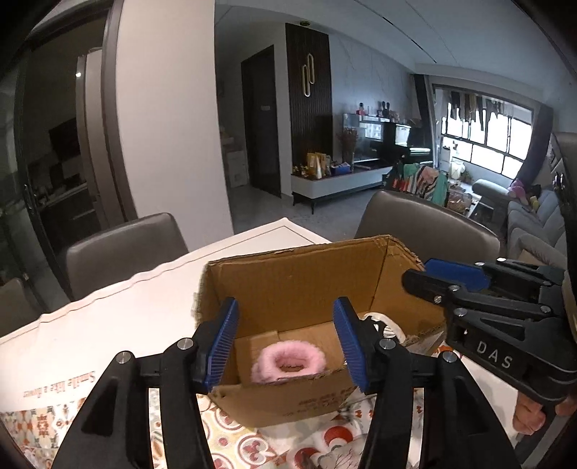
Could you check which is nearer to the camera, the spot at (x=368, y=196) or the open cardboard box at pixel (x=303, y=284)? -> The open cardboard box at pixel (x=303, y=284), I think.
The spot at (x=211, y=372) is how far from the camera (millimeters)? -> 71 mm, roughly.
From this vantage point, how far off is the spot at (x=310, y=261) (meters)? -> The camera is 0.259 m from the spot at (x=310, y=261).
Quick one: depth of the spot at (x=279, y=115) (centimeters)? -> I'd say 234.1 cm.
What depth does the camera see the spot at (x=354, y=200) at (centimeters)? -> 279.7 cm.
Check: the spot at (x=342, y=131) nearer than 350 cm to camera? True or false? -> true
